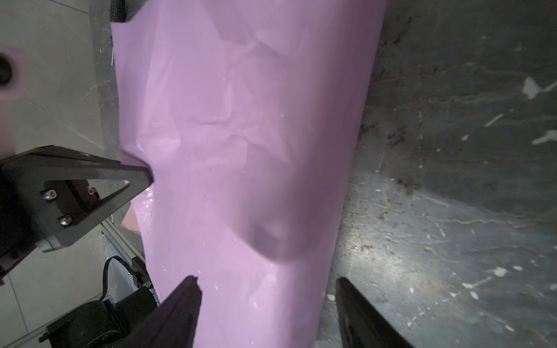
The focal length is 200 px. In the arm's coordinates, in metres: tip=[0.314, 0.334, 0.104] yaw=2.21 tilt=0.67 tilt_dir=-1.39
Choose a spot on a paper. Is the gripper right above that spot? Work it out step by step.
Paper: pixel (242, 77)
Where the gripper would land: (326, 219)
Offset right in the image ≈ -0.019 m
Offset up in the image ≈ 0.092 m
Image right, in the arm's axes = (cos(yaw), sin(yaw)) = (cos(2.21), sin(2.21)) = (-0.597, 0.803)
Image up, in the arm's axes = (-sin(yaw), cos(yaw)) = (-0.803, -0.597)
Move = offset right · image right + offset up · image up = -0.019 · (-0.597, 0.803) + 0.092 · (-0.803, -0.597) = (-0.063, -0.070) m
Target = tip + move = (0.314, 0.334) + (-0.063, -0.070) = (0.251, 0.264) m
Distance to move = √((-0.063)² + (-0.070)²) = 0.094 m
Lined up (within 0.02 m)? 0.094 ≥ 0.02, so no
